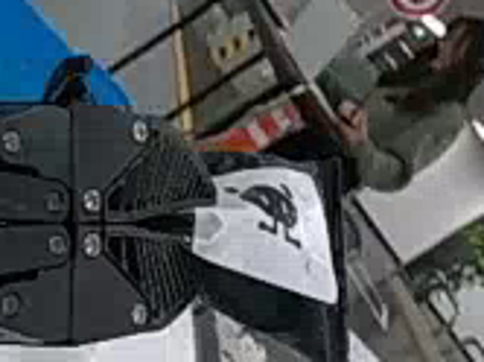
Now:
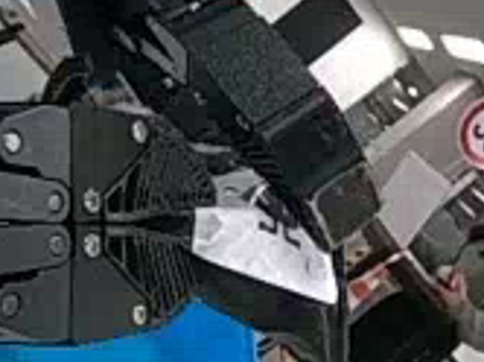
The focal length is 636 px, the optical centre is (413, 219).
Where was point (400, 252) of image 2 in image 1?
[306, 84]
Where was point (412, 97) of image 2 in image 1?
out of view
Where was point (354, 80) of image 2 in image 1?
out of view
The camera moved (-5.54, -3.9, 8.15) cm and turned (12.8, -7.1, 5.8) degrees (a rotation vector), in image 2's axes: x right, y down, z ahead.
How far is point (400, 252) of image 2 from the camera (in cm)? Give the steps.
Match in image 1: (306, 84)
Lens distortion: small
Without the rotation = (306, 84) rotated by (-12.8, 7.1, -5.8) degrees = (382, 236)
Shift in x = 382 - 400 = -18 px
Pixels from centre = 382 - 413 = -31 px
Depth = (focal length × move right - pixels from centre × move ahead) / shift = (636 × (-5.54) - (-31) × 8.15) / (-18) = (-3523.44 - (-252.65)) / (-18) = -3270.79 / (-18) = 181.7 cm
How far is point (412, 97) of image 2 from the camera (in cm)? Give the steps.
Match in image 1: out of view, so can't triangulate
Depth ≈ 730.0 cm
